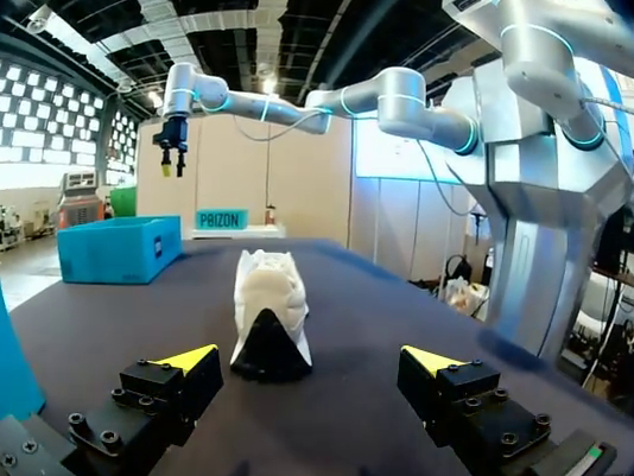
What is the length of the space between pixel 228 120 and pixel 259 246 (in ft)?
6.314

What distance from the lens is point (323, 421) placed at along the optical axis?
0.183 meters

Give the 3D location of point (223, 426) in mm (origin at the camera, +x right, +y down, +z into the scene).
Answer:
(-82, 165, 163)

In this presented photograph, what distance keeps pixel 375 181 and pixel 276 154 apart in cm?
101.0

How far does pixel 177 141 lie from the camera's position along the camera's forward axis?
63.8cm

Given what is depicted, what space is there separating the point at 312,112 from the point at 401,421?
2.916 feet

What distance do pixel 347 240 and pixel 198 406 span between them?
241.5cm

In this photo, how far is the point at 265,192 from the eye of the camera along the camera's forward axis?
2.401 metres

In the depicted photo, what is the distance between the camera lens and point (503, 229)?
0.618 m

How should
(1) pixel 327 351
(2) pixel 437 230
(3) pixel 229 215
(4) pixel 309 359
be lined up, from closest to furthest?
(4) pixel 309 359, (1) pixel 327 351, (3) pixel 229 215, (2) pixel 437 230

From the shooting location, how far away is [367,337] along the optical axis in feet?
1.126

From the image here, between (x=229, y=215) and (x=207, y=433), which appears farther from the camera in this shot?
(x=229, y=215)

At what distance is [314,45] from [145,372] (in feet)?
21.338

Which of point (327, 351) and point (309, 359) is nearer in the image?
point (309, 359)

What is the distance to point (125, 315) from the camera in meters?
0.330

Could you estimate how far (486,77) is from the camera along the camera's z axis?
421 millimetres

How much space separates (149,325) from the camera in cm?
31.5

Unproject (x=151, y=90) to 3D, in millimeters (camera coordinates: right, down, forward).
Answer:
(-4327, -4023, 4736)

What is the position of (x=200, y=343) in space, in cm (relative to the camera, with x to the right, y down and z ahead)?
(-16.0, 14.2, 29.4)

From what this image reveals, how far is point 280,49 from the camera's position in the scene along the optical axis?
15.465ft

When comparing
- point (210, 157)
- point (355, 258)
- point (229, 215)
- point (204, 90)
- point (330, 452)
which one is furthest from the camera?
point (210, 157)

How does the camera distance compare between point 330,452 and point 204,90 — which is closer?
point 330,452

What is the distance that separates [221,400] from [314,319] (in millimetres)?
219
